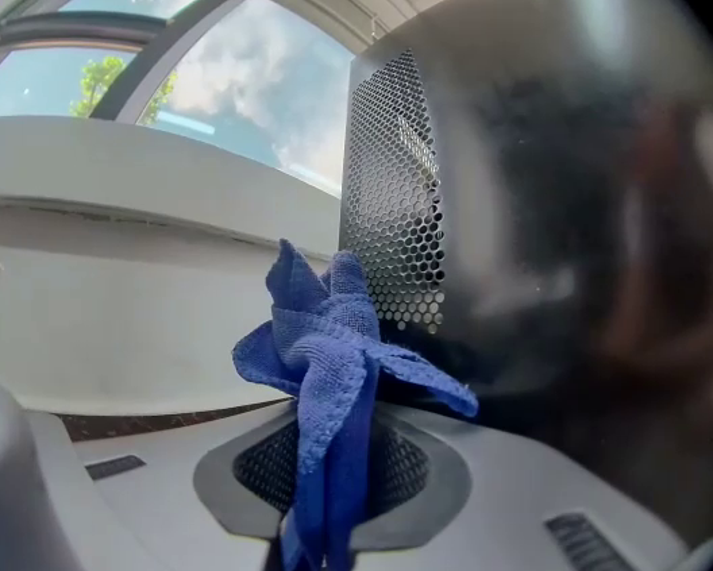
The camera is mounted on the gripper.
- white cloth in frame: No
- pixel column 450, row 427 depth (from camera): 0.07 metres
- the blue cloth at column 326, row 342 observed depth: 0.09 metres
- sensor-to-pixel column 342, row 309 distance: 0.09 metres
